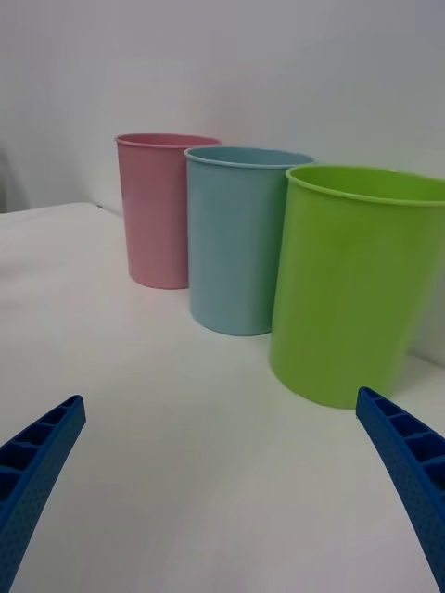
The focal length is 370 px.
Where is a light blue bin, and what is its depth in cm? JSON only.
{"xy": [235, 208], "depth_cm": 40.5}
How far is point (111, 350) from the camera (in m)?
0.450
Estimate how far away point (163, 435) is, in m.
0.342
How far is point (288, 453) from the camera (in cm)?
33.1
